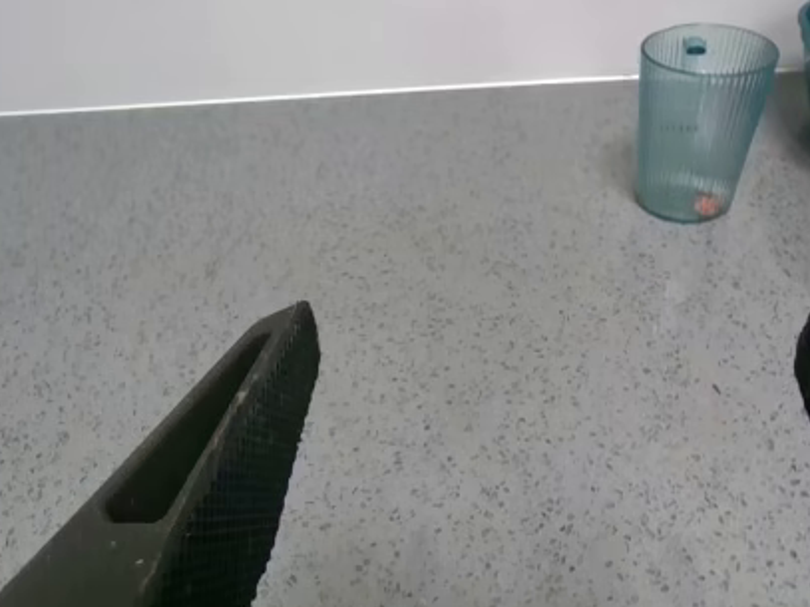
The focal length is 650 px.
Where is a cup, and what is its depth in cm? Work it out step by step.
Position in the image: (705, 120)
Endpoints: (637, 121), (757, 125)
Apparent span = √((757 - 637)² + (125 - 121)²) = 120 px
Physical span ≈ 7.5 cm
Depth = focal length × physical span / apparent span = 650 × 7.5 / 120 = 40.6 cm
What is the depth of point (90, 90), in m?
0.625
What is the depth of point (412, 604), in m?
0.272
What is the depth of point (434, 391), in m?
0.355
